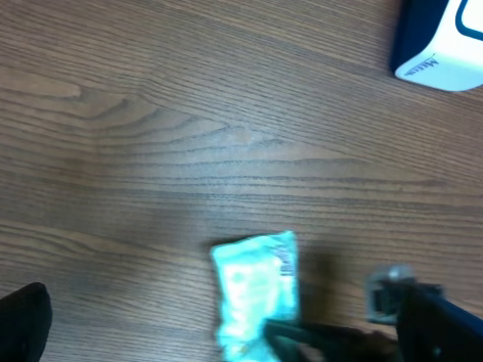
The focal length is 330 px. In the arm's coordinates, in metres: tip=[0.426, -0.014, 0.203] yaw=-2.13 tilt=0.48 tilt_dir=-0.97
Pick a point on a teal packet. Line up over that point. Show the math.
Teal packet: pixel (255, 261)
Spot straight below the gripper: (171, 219)
Error right in the picture ≈ 0.074 m
Error up in the picture ≈ -0.037 m
Picture right, in the arm's axes = (cos(yaw), sin(yaw)) = (cos(-2.13), sin(-2.13)) = (-0.531, -0.848)
Picture up, in the arm's axes = (-sin(yaw), cos(yaw)) = (0.848, -0.531)
Move = error right × picture right + error up × picture up = 0.074 × (-0.531, -0.848) + (-0.037) × (0.848, -0.531) = (-0.071, -0.043) m
Target = tip + move = (0.426, -0.014) + (-0.071, -0.043) = (0.355, -0.057) m
Length of the move = √((-0.071)² + (-0.043)²) = 0.083 m
Lined up before moving (within 0.02 m)? 0.083 ≥ 0.02, so no
